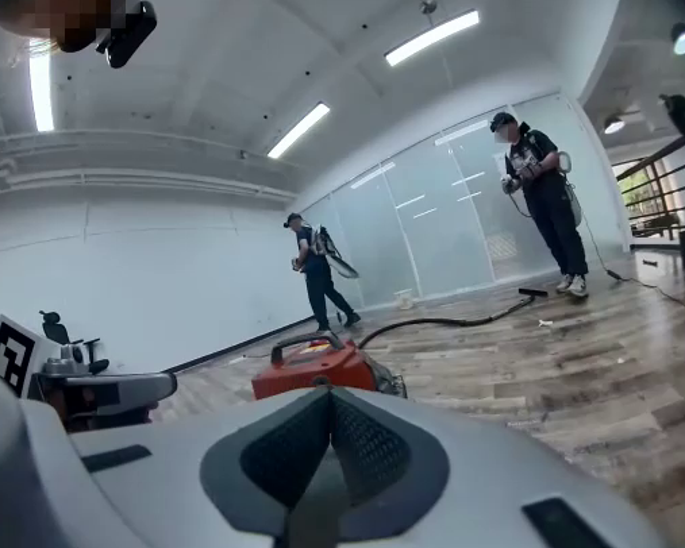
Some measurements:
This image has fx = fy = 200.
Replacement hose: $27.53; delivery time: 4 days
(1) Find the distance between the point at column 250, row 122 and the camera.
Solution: About 2.98 metres.
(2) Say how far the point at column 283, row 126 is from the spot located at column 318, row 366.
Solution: Around 4.15 metres, point to point.
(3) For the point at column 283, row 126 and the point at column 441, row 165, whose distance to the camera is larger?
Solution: It's the point at column 283, row 126.
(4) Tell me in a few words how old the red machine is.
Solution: Can't tell from the photo.
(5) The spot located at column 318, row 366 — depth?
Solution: That's 0.29 metres.
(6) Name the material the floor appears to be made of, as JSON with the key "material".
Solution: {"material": "wood or wood-look planks"}
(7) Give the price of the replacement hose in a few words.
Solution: $27.53
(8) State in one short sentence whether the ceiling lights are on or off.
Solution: The ceiling lights are on.
